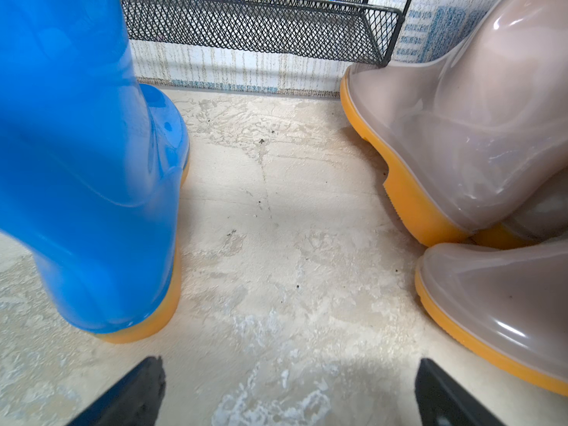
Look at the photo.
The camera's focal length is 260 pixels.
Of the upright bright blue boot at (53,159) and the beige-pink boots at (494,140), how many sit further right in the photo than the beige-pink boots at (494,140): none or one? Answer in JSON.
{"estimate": "none"}
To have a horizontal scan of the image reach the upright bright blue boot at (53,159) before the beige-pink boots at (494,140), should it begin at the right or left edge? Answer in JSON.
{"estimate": "left"}
